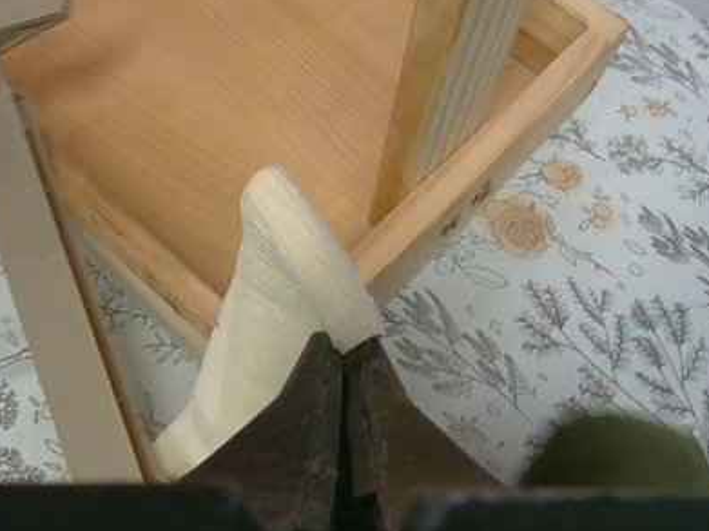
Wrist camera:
Identify whichever of the spot at pixel [597, 511] and the spot at pixel [182, 357] lies farther from the camera.
the spot at pixel [182, 357]
Okay, the spot at pixel [281, 439] versus the spot at pixel [15, 410]: which one's closer to the camera?
the spot at pixel [281, 439]
How far does the camera sit from the spot at pixel [521, 307]? Answer in millimetres.
350mm
Give the depth of the spot at pixel [222, 196] relative to the camera. Answer in millimetres.
352mm
From the camera, how far is the spot at pixel [619, 20]? Answer in millimetres.
357mm
